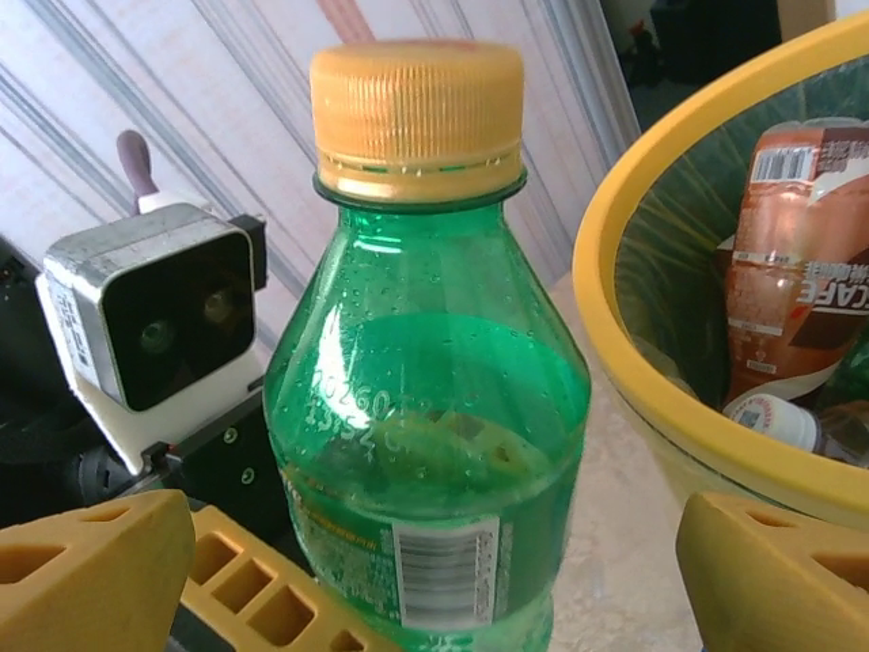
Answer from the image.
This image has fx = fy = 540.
The cap at pixel [765, 413] is the destination. Which way should the bottle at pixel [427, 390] be pushed: left or right?
right
What is the depth of the bottle relative to the cap at pixel [765, 413], as seen from the camera: closer or farther?
closer
Based on this camera view, which vertical direction (up or down) moves the gripper toward the bottle?
up
